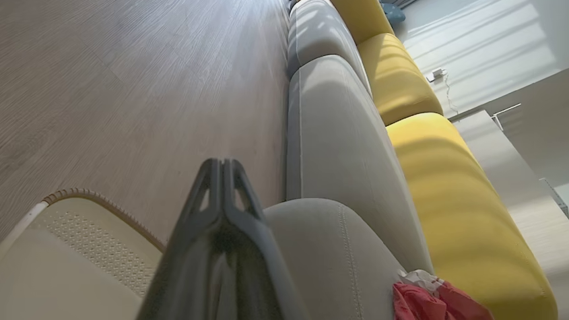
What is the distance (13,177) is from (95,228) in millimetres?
170

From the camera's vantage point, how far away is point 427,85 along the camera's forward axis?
7.047ft

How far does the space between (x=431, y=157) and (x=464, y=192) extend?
0.25 metres

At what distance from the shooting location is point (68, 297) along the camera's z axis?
41.3cm

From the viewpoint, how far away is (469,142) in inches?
80.28

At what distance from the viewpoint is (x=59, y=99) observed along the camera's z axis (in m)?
0.56

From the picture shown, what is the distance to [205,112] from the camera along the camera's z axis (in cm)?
99.4

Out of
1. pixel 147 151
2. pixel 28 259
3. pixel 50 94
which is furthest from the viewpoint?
pixel 147 151

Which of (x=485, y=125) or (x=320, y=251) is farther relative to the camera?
(x=485, y=125)

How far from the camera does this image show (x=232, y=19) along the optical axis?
60.47 inches

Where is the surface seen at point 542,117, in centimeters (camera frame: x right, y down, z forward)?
(159.3, -27.1, 226.2)

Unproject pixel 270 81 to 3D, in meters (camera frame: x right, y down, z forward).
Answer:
(-0.074, -0.392, 1.642)

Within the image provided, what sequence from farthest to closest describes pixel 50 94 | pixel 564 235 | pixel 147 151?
pixel 564 235 > pixel 147 151 > pixel 50 94

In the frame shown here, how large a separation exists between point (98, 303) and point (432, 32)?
10.820 ft

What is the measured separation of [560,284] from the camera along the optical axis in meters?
1.39

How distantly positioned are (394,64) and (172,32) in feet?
5.88

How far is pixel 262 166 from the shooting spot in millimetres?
1193

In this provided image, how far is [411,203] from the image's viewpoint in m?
1.33

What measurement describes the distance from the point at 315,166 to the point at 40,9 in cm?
91.7

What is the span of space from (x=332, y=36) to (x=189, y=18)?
0.98 meters

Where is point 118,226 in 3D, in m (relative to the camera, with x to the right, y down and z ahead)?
(-0.225, 0.091, 0.428)

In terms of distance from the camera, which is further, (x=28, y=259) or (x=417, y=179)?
(x=417, y=179)

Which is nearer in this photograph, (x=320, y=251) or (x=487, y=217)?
(x=320, y=251)
